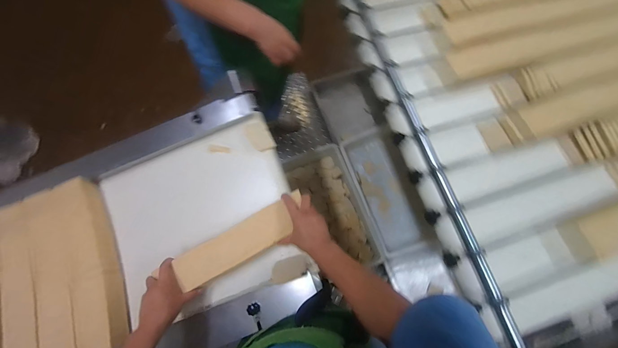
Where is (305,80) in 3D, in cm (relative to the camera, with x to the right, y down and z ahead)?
(-2.5, -61.0, 173.0)

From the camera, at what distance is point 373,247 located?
1.370m

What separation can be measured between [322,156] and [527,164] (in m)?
0.972

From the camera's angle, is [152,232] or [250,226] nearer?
[250,226]

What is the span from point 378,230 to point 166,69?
1856mm

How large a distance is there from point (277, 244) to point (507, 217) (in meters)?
0.507

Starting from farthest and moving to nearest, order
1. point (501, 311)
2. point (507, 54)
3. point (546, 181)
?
point (507, 54) > point (546, 181) > point (501, 311)

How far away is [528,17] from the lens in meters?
0.689

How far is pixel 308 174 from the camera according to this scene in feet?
4.853

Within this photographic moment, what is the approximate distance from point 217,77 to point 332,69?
97.3 centimetres

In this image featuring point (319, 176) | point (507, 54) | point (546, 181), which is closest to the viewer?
point (546, 181)

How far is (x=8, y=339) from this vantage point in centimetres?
55.4

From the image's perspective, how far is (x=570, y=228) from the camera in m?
0.573

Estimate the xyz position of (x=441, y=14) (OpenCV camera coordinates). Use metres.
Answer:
(0.363, -0.435, 0.724)

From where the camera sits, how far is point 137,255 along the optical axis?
617 mm

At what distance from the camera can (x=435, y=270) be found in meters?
1.434

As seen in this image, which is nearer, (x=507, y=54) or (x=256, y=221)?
(x=256, y=221)

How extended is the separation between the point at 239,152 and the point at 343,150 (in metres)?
0.907

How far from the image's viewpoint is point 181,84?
6.787 ft

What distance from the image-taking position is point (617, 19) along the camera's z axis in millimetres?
664

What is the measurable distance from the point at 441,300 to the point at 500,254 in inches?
14.42

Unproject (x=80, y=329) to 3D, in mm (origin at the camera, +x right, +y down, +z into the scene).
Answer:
(-472, 322, 548)

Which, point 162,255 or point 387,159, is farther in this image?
point 387,159
